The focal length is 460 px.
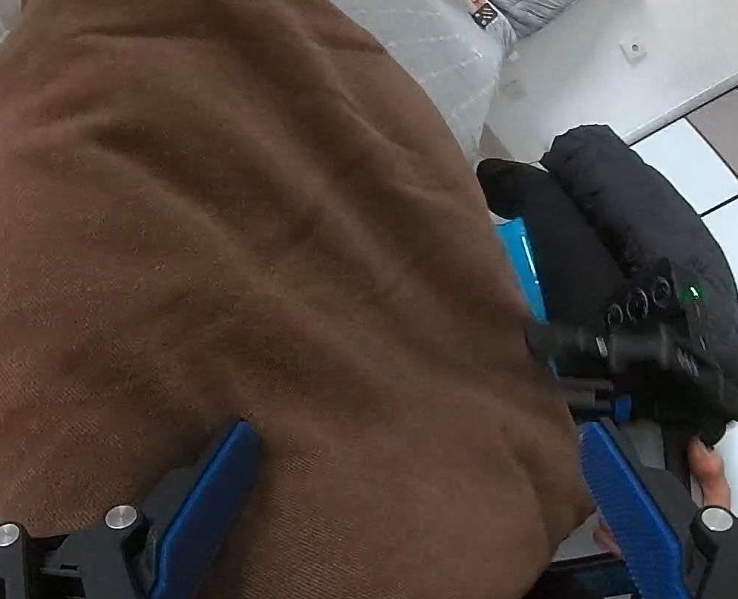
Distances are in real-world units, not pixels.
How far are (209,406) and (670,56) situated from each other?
2070 millimetres

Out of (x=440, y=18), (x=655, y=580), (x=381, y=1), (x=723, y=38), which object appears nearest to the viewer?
(x=655, y=580)

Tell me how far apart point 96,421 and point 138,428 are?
0.01 m

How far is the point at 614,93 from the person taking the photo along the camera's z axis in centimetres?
159.9

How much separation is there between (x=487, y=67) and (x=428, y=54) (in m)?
0.37

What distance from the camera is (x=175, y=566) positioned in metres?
0.07

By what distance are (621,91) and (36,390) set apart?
2.07 metres

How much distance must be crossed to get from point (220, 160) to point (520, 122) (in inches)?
77.38

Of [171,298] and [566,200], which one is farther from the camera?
[566,200]

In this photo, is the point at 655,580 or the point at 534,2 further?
the point at 534,2

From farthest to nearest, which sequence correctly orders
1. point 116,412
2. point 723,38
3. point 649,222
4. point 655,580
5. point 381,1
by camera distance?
point 723,38, point 381,1, point 649,222, point 116,412, point 655,580

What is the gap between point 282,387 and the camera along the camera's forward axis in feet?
0.43

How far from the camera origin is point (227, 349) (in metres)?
0.13

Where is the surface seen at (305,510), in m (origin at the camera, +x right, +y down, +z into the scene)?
(-0.018, 0.056, 0.114)

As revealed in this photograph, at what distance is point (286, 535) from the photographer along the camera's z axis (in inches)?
4.24

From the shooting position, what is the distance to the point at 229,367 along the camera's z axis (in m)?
0.12

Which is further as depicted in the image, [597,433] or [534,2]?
[534,2]

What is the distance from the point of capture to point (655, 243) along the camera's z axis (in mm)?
408

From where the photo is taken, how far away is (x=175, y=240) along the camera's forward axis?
125 mm

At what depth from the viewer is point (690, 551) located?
5.7 centimetres

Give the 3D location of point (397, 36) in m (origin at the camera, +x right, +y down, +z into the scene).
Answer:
(0.036, -0.401, 0.623)

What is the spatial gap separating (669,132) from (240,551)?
206.9cm

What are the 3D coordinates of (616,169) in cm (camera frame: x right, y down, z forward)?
(28.7, -15.5, 47.0)
